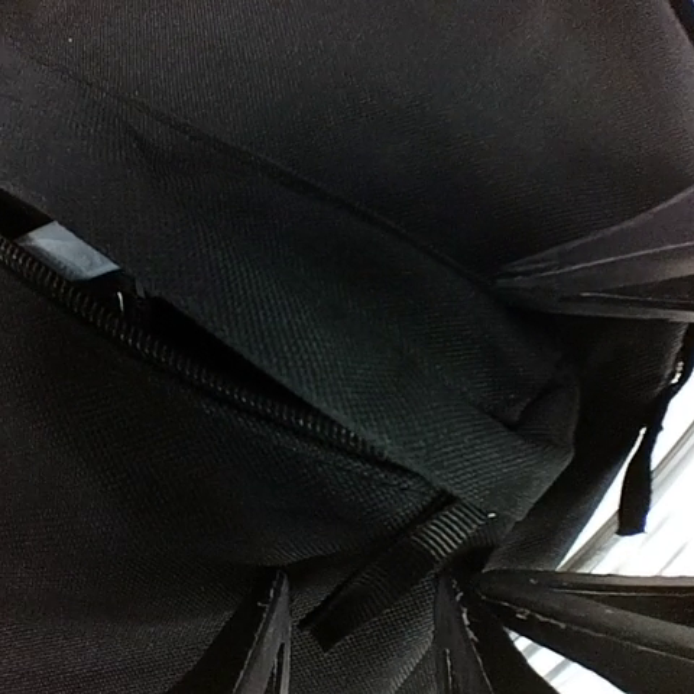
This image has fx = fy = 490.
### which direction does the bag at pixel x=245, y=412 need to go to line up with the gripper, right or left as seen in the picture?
right

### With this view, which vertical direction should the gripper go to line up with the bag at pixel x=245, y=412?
up

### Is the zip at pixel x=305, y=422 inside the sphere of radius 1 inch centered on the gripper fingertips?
No.

